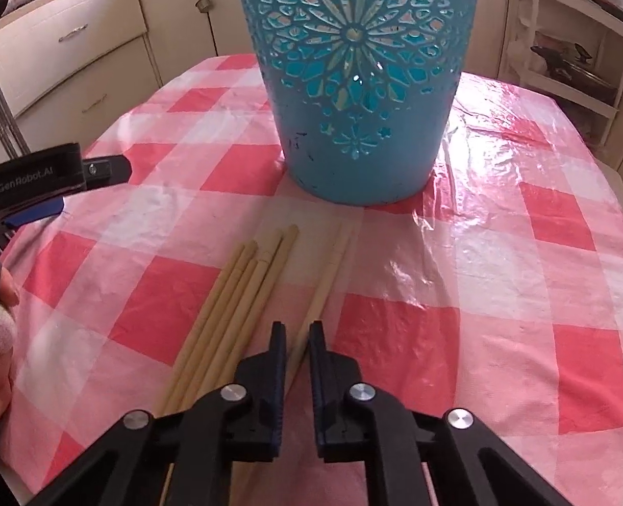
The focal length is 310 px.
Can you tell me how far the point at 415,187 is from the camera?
177 millimetres

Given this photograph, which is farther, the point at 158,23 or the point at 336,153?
the point at 158,23

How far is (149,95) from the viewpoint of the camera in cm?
123.6

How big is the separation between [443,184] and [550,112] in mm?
234

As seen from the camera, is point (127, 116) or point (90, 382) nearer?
point (90, 382)

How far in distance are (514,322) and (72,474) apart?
17.2cm

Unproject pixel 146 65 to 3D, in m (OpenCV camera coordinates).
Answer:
(-0.765, -0.892, 1.134)

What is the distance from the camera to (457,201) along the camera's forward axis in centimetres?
17.7

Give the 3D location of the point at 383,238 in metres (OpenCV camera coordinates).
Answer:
(0.038, -0.008, 0.163)

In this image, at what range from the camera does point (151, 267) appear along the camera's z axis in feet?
0.527

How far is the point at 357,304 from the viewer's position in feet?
0.459

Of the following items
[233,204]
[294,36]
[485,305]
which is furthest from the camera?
[233,204]

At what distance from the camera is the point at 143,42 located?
41.08 inches

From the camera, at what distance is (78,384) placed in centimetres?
11.5

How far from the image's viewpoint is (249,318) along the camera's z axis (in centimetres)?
13.7

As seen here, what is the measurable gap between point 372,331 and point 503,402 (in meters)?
0.067

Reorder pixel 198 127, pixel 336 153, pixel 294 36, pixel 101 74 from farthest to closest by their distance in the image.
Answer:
1. pixel 101 74
2. pixel 198 127
3. pixel 336 153
4. pixel 294 36

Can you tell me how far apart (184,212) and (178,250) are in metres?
0.031

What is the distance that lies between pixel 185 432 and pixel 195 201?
0.159 metres

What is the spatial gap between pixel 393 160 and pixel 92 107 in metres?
1.332

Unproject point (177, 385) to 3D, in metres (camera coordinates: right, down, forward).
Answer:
(-0.057, 0.057, 0.117)

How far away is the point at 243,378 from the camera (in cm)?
9.0

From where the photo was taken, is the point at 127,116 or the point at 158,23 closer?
the point at 127,116
